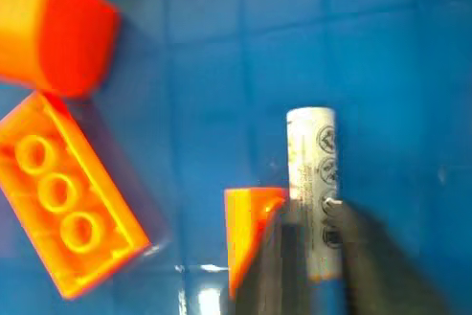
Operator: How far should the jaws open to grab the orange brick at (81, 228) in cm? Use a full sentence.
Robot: Side to side, the width of the orange brick at (81, 228) is about 3.5 centimeters.
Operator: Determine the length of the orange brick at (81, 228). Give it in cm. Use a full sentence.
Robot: Tip to tip, the orange brick at (81, 228) measures about 6.7 centimeters.
